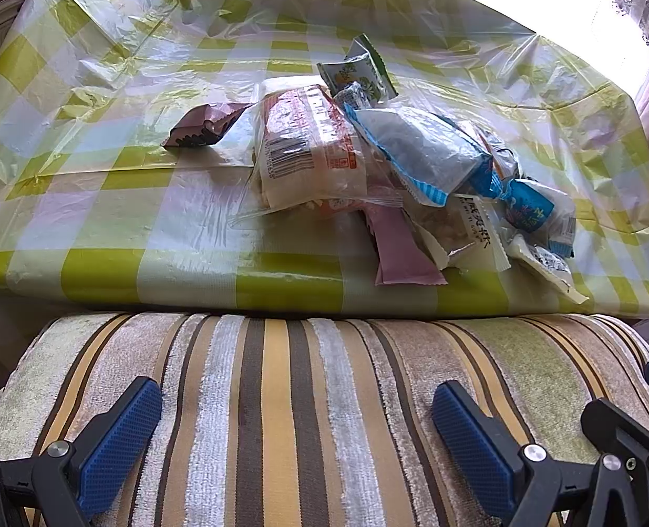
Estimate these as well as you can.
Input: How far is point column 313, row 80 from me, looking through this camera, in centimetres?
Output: 28.1
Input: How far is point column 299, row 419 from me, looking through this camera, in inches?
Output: 4.0
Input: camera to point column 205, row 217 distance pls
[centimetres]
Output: 18.8
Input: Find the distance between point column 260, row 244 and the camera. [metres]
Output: 0.181
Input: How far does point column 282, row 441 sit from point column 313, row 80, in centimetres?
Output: 30.3
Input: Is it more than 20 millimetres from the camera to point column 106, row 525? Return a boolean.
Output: True
